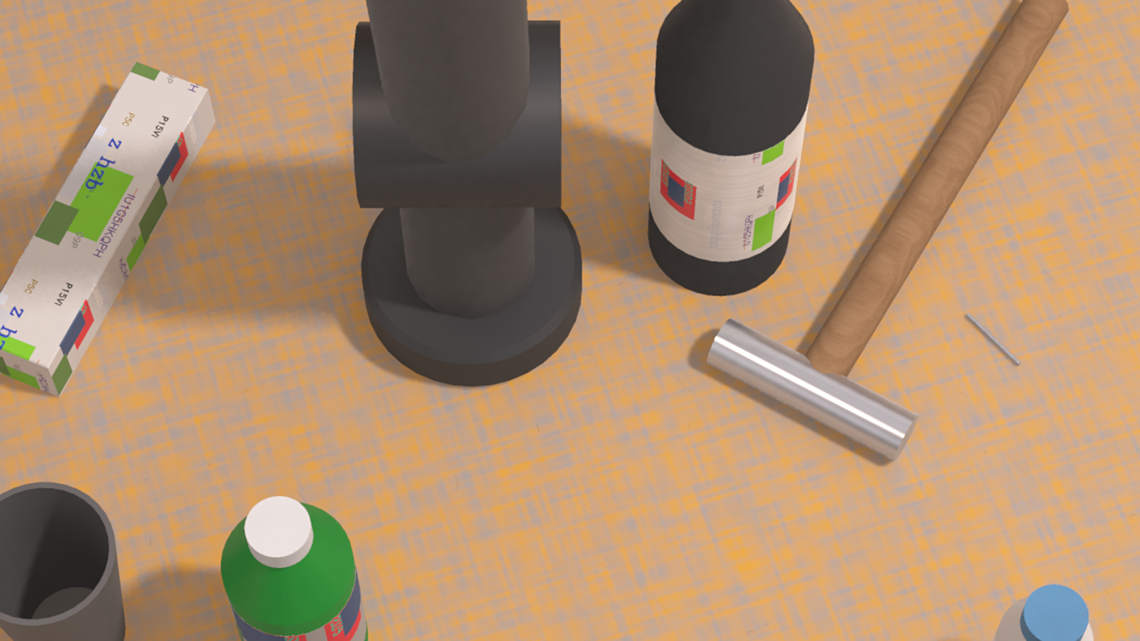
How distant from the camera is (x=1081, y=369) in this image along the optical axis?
1468 mm

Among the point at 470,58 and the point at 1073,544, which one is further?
the point at 1073,544

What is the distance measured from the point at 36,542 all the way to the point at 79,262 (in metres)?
0.167

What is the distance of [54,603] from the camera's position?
1.407m

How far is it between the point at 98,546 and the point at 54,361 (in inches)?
4.86

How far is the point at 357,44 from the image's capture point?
1293 millimetres

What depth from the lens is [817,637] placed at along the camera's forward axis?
140.2cm

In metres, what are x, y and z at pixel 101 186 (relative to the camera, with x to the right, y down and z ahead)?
(-0.248, -0.071, 1.477)

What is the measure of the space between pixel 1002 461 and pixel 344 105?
0.409 metres

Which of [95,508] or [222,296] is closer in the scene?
[95,508]

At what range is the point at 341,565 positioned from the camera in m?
1.303

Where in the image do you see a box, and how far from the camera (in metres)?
(99, 225), 1.467 metres

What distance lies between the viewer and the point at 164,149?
1487mm

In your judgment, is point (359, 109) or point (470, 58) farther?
point (359, 109)

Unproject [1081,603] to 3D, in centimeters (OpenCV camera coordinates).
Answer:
(23.7, 13.1, 129.4)

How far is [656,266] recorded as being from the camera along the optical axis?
1.496m

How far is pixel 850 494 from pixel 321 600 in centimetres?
29.8

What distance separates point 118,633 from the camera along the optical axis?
4.526ft
